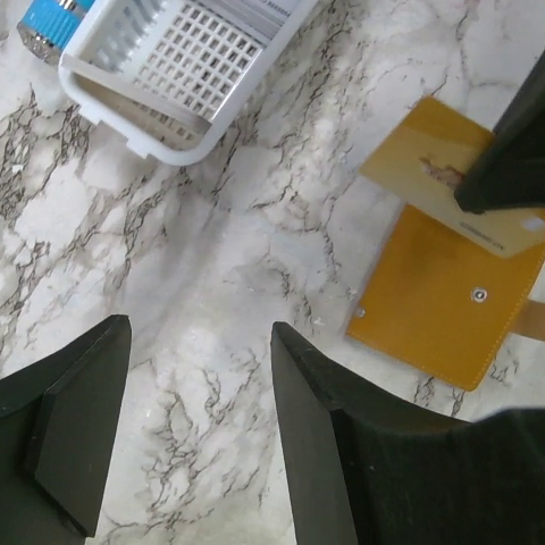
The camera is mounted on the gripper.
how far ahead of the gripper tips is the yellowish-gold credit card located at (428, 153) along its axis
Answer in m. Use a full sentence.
The remaining forward travel before the fingers are even with the yellowish-gold credit card located at (428, 153) is 0.077 metres.

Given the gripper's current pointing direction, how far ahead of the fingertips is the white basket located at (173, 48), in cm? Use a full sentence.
Moving straight along its axis, the tool tip reaches the level of the white basket located at (173, 48) after 22.1 centimetres.

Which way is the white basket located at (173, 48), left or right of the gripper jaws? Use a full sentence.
To bring the tool in line with the white basket located at (173, 48), nudge it left.

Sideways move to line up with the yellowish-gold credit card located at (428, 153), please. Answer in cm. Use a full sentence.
The lateral move that lines the hand up with the yellowish-gold credit card located at (428, 153) is 9.6 centimetres right.

